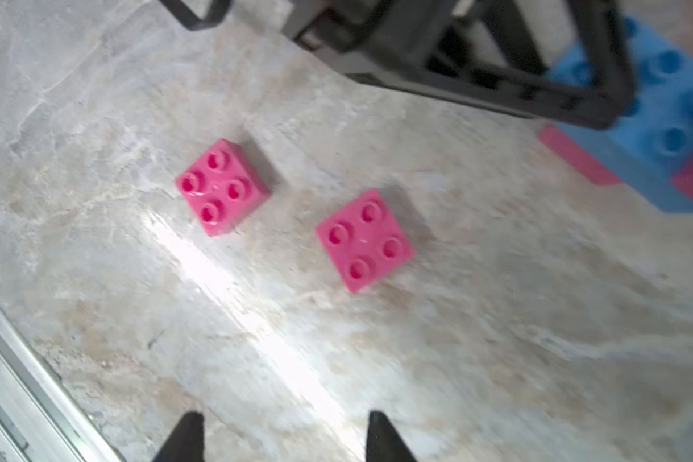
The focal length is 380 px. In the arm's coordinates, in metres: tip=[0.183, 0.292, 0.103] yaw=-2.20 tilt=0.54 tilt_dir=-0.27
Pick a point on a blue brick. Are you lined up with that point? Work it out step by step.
Blue brick: at (688, 103)
Where the gripper would land: (336, 334)
Gap right in the picture ≈ 0.116 m
Gap up in the picture ≈ 0.084 m
Picture right, in the arm's axes = (cos(yaw), sin(yaw)) = (cos(-2.20), sin(-2.20)) = (-0.589, -0.808)
Picture up, in the arm's axes = (-sin(yaw), cos(yaw)) = (0.808, -0.589)
Move = gap right × picture right + gap up × picture up = 0.116 × (-0.589, -0.808) + 0.084 × (0.808, -0.589) = (0.000, -0.143) m
New position = tip + move = (0.183, 0.292) + (0.000, -0.143) = (0.183, 0.149) m
Distance to move = √(0.000² + (-0.143)²) = 0.143 m
Lined up (within 0.02 m)? 0.143 ≥ 0.02, so no
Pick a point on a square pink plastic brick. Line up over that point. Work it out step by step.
Square pink plastic brick: at (362, 238)
Where the gripper would land: (336, 334)
Gap right in the picture ≈ 0.014 m
Gap up in the picture ≈ 0.044 m
Picture right, in the arm's axes = (cos(yaw), sin(yaw)) = (cos(-2.20), sin(-2.20)) = (-0.589, -0.808)
Picture up, in the arm's axes = (-sin(yaw), cos(yaw)) = (0.808, -0.589)
Move = gap right × picture right + gap up × picture up = 0.014 × (-0.589, -0.808) + 0.044 × (0.808, -0.589) = (0.027, -0.037) m
New position = tip + move = (0.183, 0.292) + (0.027, -0.037) = (0.210, 0.255) m
Distance to move = √(0.027² + (-0.037)²) = 0.046 m
Lined up already (within 0.02 m)? 0.046 ≥ 0.02, so no
